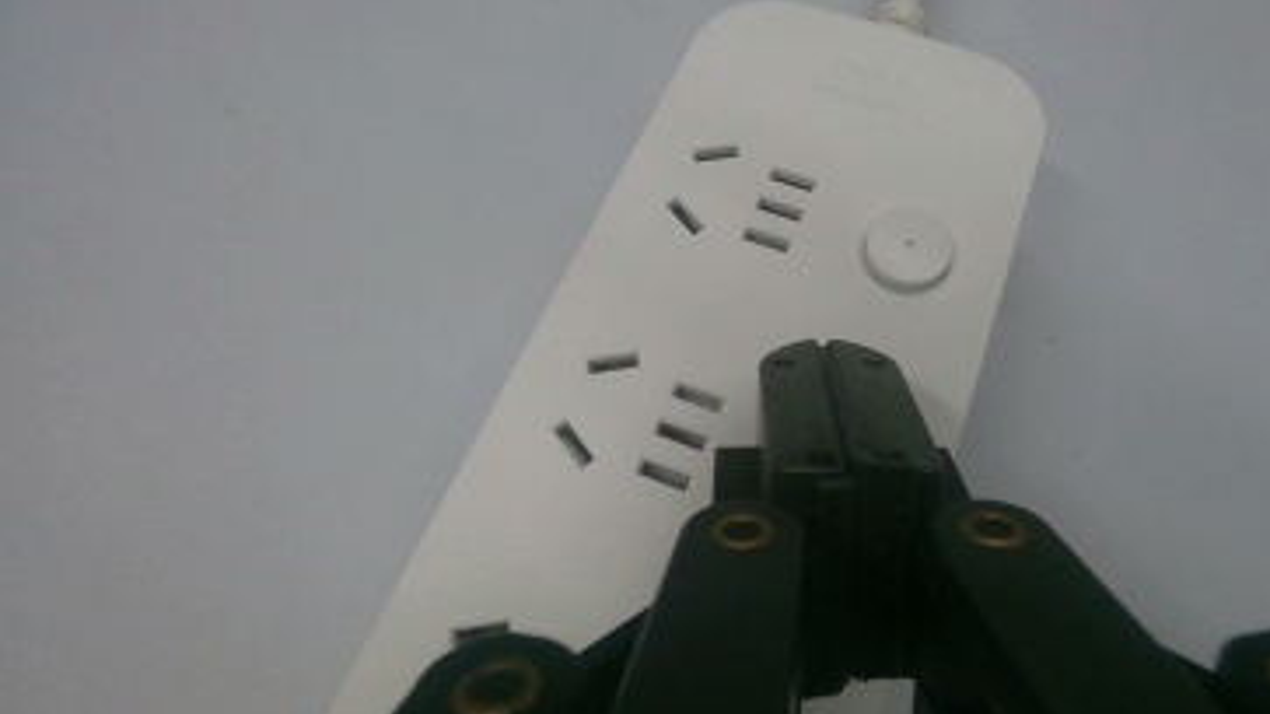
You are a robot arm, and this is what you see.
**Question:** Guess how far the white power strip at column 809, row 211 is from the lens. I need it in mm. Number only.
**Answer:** 126

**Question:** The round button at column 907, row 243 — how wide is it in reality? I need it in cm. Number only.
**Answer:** 1.4

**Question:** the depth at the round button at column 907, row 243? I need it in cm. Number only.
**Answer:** 12.3

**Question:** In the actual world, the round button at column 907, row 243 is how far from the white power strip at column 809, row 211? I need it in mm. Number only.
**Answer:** 17

